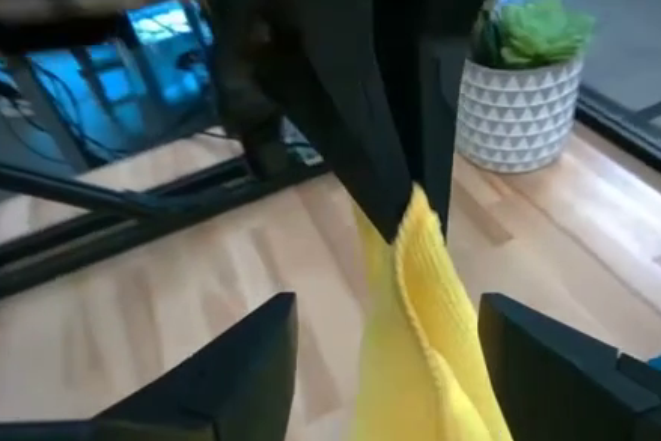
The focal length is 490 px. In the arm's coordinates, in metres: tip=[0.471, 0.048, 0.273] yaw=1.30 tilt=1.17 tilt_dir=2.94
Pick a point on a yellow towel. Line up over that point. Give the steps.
Yellow towel: pixel (417, 217)
Where the gripper would land: (412, 375)
Gap right in the picture ~ 0.006 m
Gap up in the picture ~ 0.030 m
Picture right, in the arm's axes = (cos(yaw), sin(yaw)) = (cos(1.30), sin(1.30)) = (0.267, 0.964)
Picture up, in the arm's axes = (-sin(yaw), cos(yaw)) = (-0.964, 0.267)
Move = gap right * picture right + gap up * picture up = 0.006 * (0.267, 0.964) + 0.030 * (-0.964, 0.267) = (-0.027, 0.014) m
Goal = tip + move = (0.471, 0.048) + (-0.027, 0.014) = (0.444, 0.062) m
Length of the move = sqrt((-0.027)**2 + 0.014**2) = 0.030 m
Lined up to begin with (within 0.02 m)? 0.030 >= 0.02, so no
